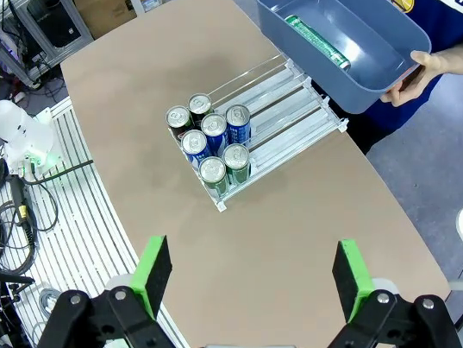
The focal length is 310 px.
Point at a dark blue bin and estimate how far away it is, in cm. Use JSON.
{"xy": [377, 36], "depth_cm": 53.6}
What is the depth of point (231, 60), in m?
0.844
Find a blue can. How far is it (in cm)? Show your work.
Position in the image: (194, 142)
Edges: (186, 153), (207, 143)
Size in the image = √((207 - 186)² + (153 - 143)²) = 23 px
True size ≈ 4.6 cm
Distance = focal length × true size / size in the image = 310 × 4.6 / 23 = 62.0 cm
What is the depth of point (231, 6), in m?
0.920
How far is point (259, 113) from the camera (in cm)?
78.3
